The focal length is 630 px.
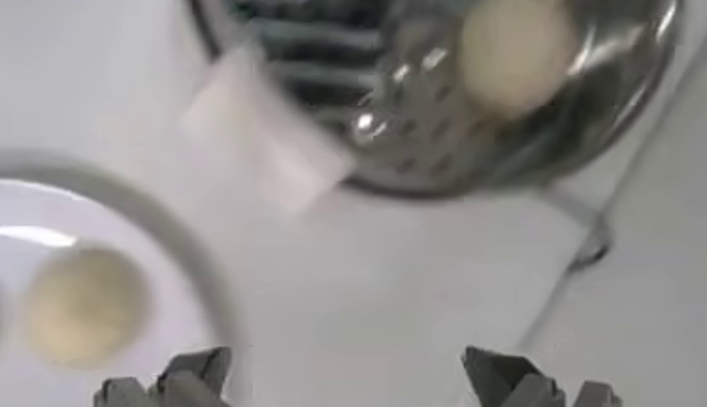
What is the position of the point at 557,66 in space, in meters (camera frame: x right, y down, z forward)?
(0.122, -0.082, 0.385)

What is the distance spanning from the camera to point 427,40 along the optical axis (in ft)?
1.316

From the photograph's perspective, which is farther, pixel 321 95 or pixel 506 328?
pixel 506 328

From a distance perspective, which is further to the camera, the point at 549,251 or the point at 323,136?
the point at 549,251

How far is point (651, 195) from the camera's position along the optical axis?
640 mm

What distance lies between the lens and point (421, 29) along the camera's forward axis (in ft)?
1.313

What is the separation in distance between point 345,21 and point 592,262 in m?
0.367

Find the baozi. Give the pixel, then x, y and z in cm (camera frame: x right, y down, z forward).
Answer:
(521, 48), at (9.9, -9.2, 38.1)

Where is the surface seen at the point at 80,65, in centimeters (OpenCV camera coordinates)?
(-20.4, -10.3, 45.7)

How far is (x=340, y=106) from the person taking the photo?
0.375 m

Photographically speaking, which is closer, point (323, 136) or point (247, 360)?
point (323, 136)

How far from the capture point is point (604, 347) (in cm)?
60.9

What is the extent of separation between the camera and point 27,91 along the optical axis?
1.452ft

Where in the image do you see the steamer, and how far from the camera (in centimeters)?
(313,36), 37.0 centimeters

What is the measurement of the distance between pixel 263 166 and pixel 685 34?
0.560 metres

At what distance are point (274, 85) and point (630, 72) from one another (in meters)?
0.205

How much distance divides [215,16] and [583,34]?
0.232 m

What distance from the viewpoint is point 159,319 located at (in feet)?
1.488

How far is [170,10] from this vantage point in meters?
0.484
